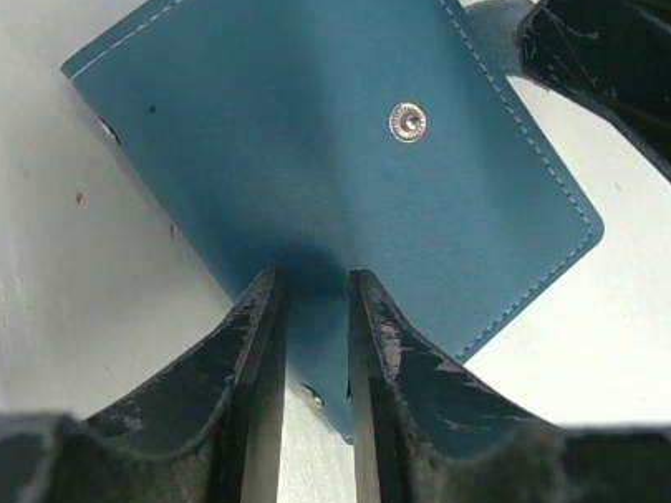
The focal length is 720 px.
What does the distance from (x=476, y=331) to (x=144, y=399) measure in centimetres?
10.1

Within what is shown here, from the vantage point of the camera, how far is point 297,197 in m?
0.150

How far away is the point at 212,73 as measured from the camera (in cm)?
14.1

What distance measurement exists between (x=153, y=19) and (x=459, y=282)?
0.286ft

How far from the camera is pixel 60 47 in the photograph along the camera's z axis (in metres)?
0.145

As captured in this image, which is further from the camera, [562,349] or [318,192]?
[562,349]

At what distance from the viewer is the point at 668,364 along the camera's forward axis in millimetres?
230

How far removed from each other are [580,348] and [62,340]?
14.4 centimetres

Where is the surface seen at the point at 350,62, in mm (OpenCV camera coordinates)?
(3, -40, 149)

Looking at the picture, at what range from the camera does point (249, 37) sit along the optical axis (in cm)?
14.3

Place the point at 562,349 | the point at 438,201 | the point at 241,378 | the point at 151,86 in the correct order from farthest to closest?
the point at 562,349 → the point at 438,201 → the point at 151,86 → the point at 241,378

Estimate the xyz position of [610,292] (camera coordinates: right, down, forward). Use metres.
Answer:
(0.083, 0.012, 0.219)

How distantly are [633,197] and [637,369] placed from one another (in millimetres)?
53

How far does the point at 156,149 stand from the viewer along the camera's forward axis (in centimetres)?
14.0

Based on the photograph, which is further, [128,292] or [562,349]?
[562,349]

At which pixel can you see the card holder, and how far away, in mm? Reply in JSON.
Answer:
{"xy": [325, 96], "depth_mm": 149}

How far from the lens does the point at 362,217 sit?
6.11 inches

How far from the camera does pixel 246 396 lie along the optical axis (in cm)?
8.4
